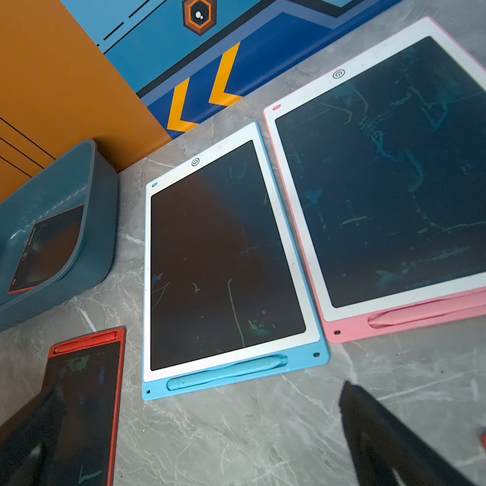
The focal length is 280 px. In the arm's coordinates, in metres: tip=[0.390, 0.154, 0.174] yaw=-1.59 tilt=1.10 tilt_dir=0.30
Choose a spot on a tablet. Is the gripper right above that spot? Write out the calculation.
Tablet: at (232, 327)
Spot straight below the gripper: (318, 415)
Offset right in the image ≈ -0.067 m
Offset up in the image ≈ 0.070 m
Image right, in the arm's axes = (cos(yaw), sin(yaw)) = (cos(-1.59), sin(-1.59)) = (-0.019, -1.000)
Image up, in the arm's axes = (-sin(yaw), cos(yaw)) = (1.000, -0.019)
Move = offset right × image right + offset up × image up = -0.067 × (-0.019, -1.000) + 0.070 × (1.000, -0.019) = (0.071, 0.066) m
New position = tip + move = (0.390, 0.154) + (0.071, 0.066) = (0.461, 0.220) m
Length of the move = √(0.071² + 0.066²) = 0.097 m
Lined up (within 0.02 m)? 0.097 ≥ 0.02, so no
